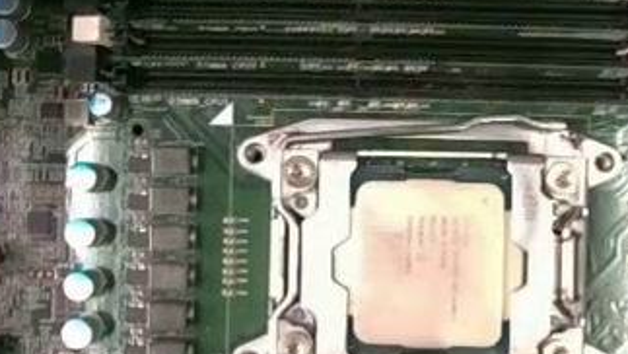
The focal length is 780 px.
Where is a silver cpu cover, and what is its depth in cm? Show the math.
Location: (420, 261)
Opposite edges: (271, 257), (584, 263)
Apparent size = sqrt((584 - 271)^2 + (263 - 257)^2) = 313 px
Actual size: about 8.2 cm
Depth = focal length * actual size / apparent size = 780 * 8.2 / 313 = 20.4 cm
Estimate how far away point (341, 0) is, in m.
0.205
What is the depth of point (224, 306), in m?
0.209
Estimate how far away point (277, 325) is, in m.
0.203
